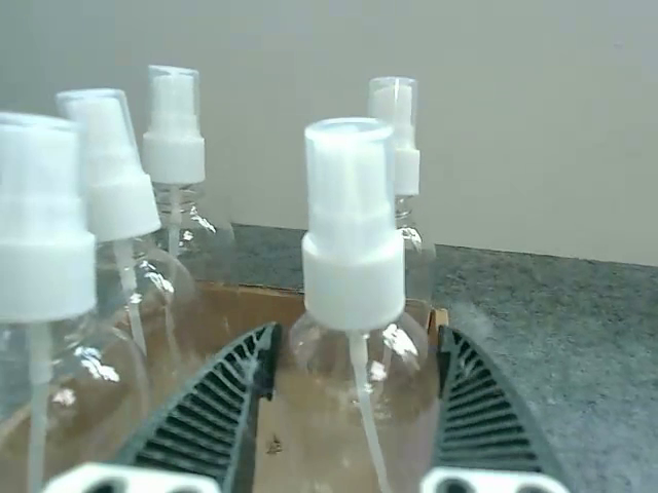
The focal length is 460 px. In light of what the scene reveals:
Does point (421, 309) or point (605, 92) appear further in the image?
point (605, 92)

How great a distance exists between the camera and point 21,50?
38.2 cm

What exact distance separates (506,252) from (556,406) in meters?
0.163

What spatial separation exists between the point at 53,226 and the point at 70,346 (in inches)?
1.13

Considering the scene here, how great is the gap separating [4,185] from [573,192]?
35.1 centimetres

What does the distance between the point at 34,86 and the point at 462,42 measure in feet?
1.156

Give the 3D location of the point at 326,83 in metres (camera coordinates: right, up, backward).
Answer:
(-0.011, 0.123, -0.347)

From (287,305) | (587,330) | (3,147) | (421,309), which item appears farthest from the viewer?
(587,330)

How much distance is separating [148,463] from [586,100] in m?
0.341

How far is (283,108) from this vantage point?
36.2cm

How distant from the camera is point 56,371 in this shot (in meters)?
0.105

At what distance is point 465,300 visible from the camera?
0.307 m

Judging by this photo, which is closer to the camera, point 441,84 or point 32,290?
point 32,290

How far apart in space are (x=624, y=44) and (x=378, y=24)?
0.527ft

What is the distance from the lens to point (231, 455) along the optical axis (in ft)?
0.276

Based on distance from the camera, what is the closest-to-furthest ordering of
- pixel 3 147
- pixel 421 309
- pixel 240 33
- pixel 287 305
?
pixel 3 147, pixel 421 309, pixel 287 305, pixel 240 33

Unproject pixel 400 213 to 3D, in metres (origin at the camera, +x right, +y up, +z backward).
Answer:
(0.023, 0.013, -0.174)

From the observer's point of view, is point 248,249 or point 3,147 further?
point 248,249

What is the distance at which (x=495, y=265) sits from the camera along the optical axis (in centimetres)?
35.0

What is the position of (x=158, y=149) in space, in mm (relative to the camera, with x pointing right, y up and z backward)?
(-67, 36, -171)

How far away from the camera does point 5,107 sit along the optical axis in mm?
409

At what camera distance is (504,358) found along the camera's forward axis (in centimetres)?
25.6

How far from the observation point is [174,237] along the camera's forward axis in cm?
18.7
